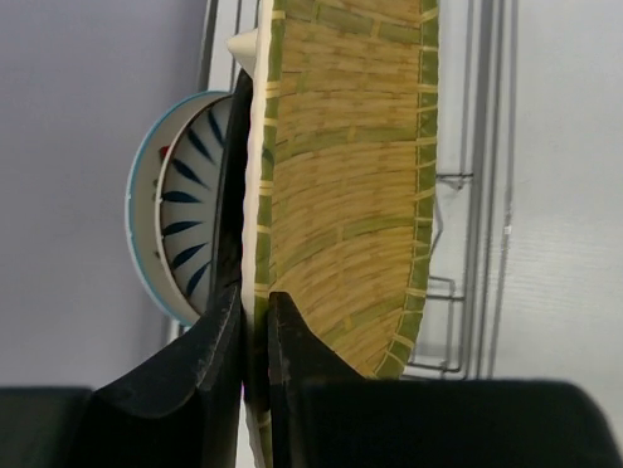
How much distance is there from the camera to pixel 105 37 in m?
0.469

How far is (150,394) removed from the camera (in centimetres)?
7.0

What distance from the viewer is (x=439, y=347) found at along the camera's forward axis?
456mm

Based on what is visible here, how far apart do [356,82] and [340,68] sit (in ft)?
0.043

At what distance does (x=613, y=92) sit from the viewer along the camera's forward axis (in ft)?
1.431

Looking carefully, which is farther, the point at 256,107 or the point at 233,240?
the point at 233,240

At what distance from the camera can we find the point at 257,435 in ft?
0.400

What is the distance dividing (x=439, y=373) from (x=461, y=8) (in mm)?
348

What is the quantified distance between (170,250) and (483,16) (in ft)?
1.203

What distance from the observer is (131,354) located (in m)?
0.543

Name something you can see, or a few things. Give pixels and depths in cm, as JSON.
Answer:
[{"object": "yellow-green striped oblong plate", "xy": [345, 146], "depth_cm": 19.3}]

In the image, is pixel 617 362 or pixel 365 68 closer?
pixel 365 68

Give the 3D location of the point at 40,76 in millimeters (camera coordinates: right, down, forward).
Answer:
(-231, -135, 404)

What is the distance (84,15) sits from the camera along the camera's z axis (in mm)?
444

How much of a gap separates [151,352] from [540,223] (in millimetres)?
439

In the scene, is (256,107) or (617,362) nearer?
(256,107)

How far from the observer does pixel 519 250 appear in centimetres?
44.5

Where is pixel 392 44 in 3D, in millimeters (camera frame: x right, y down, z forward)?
(32, -77, 202)
